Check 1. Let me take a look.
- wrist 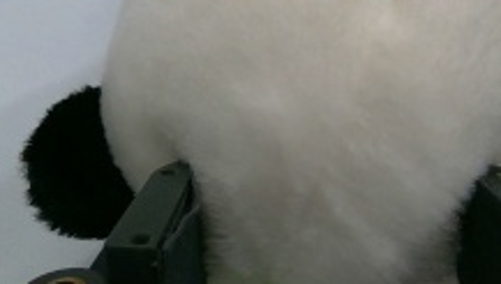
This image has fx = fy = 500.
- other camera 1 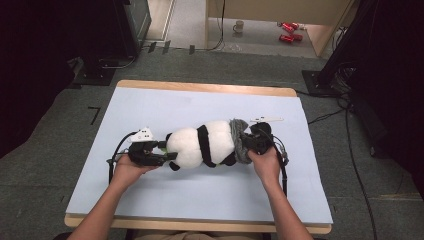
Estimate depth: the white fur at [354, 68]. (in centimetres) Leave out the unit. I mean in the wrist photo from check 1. 8.4
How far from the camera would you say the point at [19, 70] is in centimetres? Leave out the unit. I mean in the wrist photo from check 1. 20.7
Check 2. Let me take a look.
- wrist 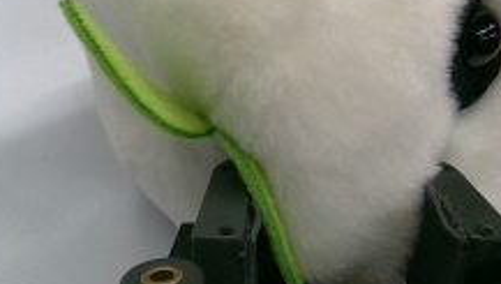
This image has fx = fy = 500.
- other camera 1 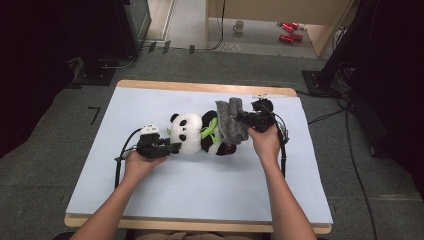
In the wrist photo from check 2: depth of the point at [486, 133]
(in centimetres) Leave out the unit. 9.5
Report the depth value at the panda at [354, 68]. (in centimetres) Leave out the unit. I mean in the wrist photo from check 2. 9.4
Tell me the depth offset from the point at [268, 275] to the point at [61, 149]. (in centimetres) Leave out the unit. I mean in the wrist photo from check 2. 6.3
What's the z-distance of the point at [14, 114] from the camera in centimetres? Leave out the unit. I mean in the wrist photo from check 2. 15.9
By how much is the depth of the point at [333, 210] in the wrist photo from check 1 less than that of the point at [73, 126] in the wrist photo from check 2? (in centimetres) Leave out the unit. 7.5
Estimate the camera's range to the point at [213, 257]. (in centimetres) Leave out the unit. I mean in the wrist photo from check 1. 9.6
